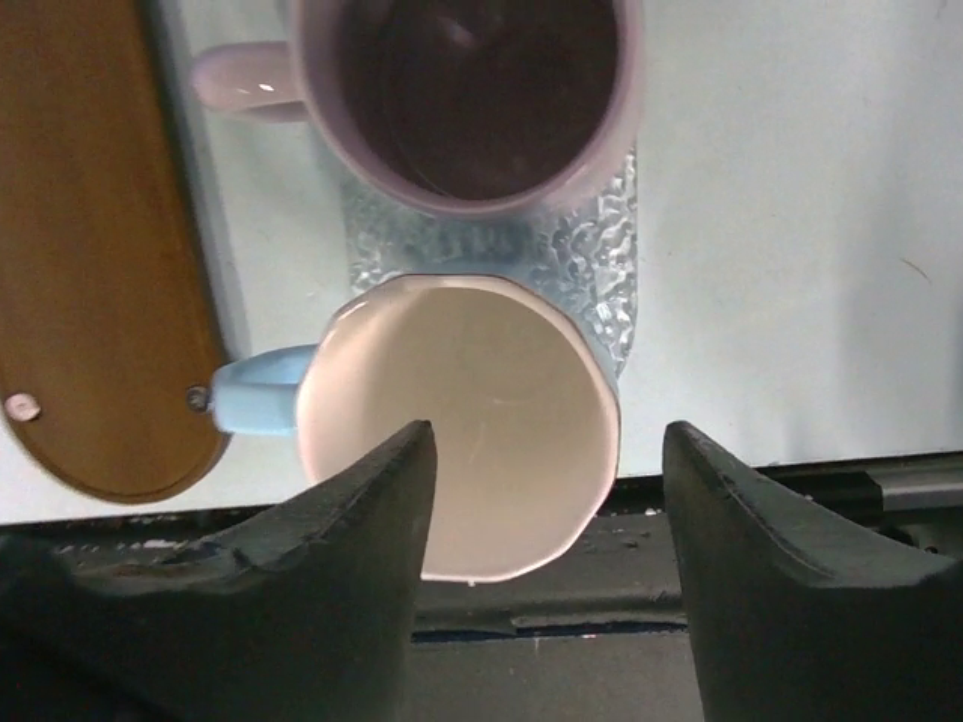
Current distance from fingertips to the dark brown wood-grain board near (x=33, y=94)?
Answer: 24.0 cm
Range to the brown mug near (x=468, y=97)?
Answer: 24.2 cm
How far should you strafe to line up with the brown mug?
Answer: Left by 3.0 cm
